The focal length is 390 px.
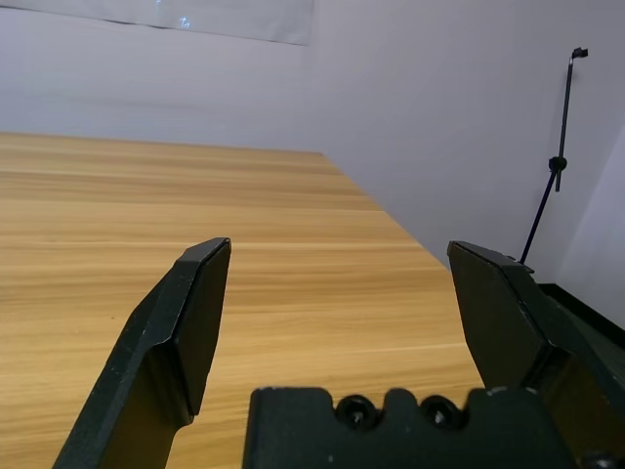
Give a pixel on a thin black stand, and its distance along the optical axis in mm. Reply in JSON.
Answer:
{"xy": [560, 159], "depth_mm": 1357}

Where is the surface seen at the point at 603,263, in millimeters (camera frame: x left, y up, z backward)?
(-1141, -117, -1469)

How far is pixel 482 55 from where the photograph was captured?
45.95 inches

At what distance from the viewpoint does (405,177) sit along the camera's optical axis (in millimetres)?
1268

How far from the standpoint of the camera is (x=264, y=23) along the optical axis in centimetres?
100.2

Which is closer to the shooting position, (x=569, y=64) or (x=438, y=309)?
(x=438, y=309)

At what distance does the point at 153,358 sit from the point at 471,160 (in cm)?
137.6

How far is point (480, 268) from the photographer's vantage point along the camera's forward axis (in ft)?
0.35

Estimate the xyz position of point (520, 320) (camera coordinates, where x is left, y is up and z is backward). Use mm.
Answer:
(-48, -20, -86)

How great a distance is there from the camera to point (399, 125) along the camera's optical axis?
3.921 feet

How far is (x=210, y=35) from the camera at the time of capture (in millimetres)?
981

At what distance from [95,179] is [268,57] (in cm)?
58.4

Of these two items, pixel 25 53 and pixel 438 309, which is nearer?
pixel 438 309

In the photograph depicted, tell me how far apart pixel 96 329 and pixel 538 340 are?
33.6cm

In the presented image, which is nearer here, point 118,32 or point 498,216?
point 118,32

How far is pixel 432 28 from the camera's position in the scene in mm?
1107

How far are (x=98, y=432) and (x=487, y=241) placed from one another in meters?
1.56

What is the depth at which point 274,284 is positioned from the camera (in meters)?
0.42
